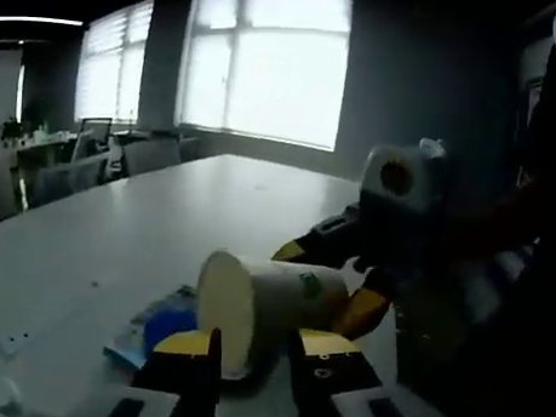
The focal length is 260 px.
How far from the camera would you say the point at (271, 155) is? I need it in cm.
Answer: It's roughly 231.9 cm from the lens.
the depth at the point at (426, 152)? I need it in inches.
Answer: Its depth is about 7.6 in.
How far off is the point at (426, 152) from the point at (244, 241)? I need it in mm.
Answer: Straight line: 549 mm.
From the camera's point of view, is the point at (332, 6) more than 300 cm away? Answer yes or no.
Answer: no
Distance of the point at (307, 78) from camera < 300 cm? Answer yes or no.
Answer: yes
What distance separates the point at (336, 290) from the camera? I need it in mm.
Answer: 150 mm, roughly.
